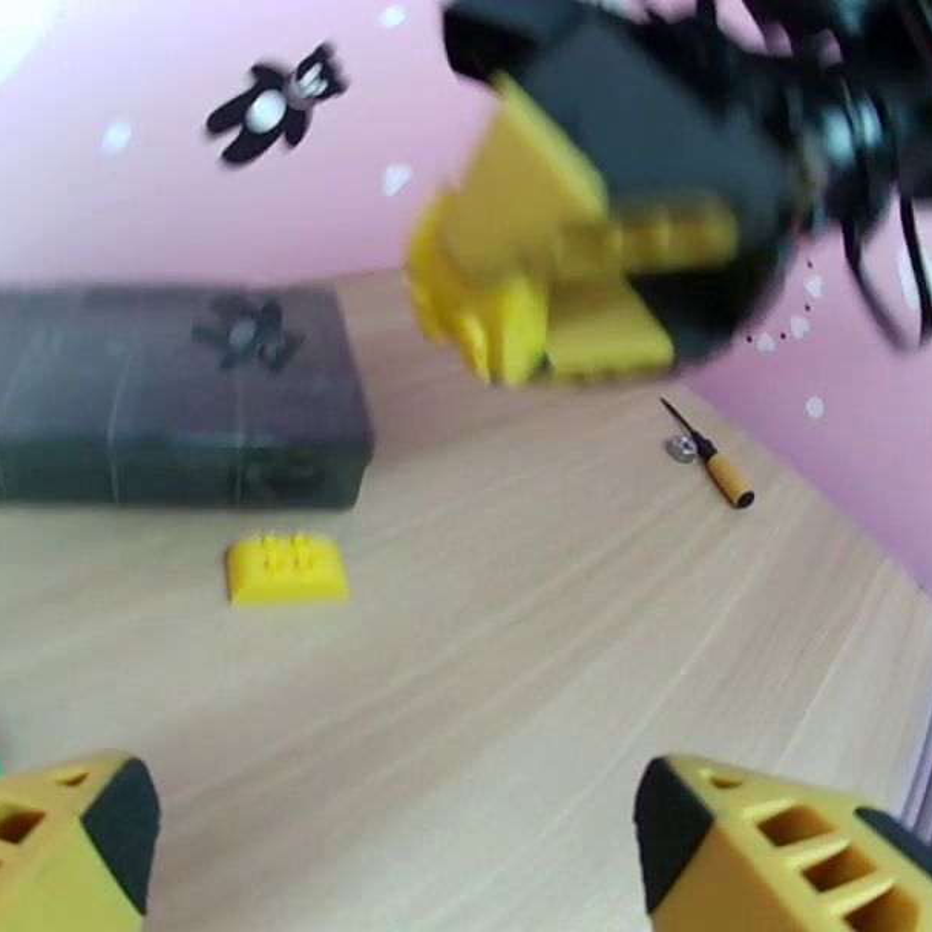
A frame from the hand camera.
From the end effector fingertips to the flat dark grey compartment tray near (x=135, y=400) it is 12.1in.
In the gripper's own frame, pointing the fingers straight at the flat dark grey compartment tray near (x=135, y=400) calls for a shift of 5.7in to the left and 1.4in down.
